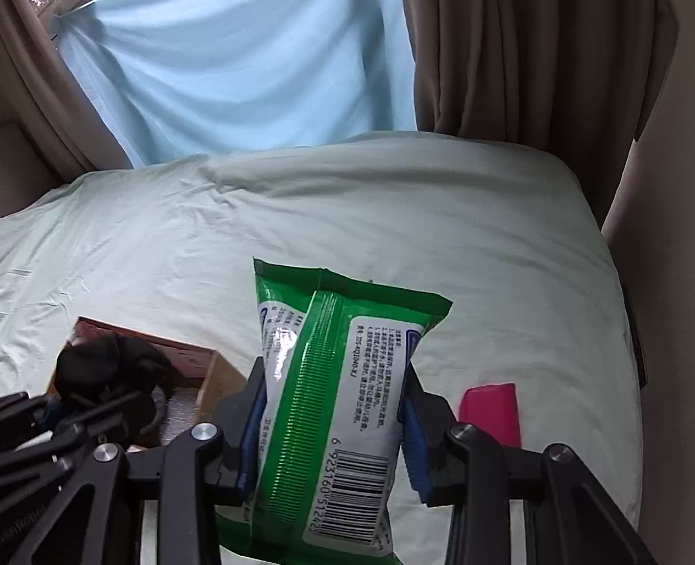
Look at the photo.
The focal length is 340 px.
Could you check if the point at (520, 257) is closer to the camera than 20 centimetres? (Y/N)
N
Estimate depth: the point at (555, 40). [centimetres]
46.0 centimetres
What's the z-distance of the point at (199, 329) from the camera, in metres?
0.506 metres
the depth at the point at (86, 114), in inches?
33.4 inches
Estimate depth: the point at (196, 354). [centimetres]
38.9 centimetres
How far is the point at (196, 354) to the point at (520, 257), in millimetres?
490 millimetres
